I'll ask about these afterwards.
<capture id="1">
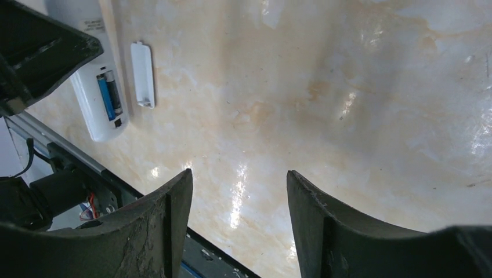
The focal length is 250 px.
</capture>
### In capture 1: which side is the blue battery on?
left

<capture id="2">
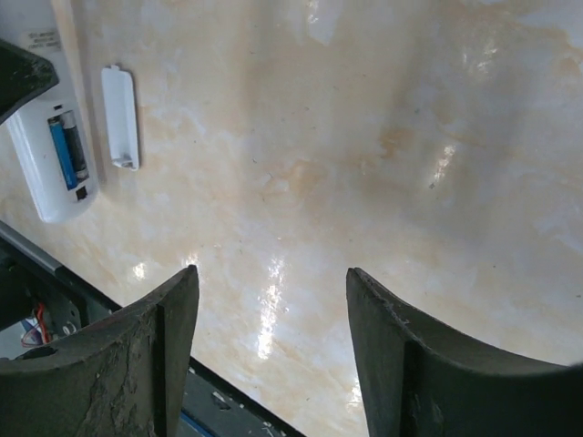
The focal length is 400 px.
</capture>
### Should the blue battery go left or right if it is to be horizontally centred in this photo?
right

